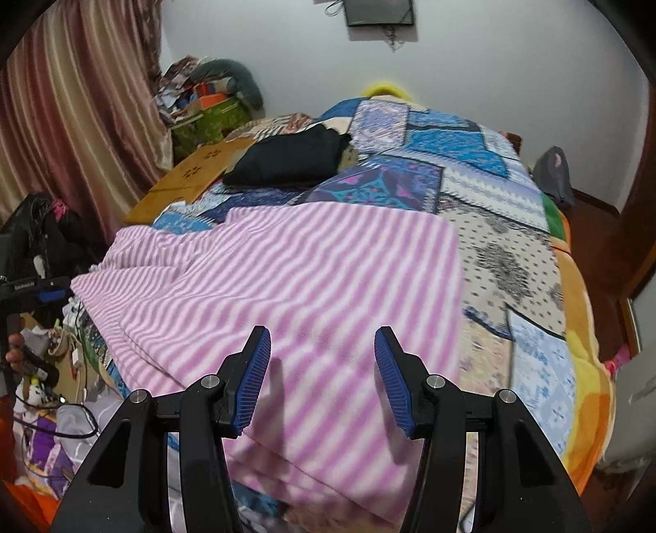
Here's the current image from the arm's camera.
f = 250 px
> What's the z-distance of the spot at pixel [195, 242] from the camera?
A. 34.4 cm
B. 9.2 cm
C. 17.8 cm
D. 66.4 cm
A
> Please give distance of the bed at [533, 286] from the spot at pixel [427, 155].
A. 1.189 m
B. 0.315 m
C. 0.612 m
B
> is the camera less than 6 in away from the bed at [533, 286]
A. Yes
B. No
B
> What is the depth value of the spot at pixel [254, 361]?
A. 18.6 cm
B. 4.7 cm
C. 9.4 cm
C
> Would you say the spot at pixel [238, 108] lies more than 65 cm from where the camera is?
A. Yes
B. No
A
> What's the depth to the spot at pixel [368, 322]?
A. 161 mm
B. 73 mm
A
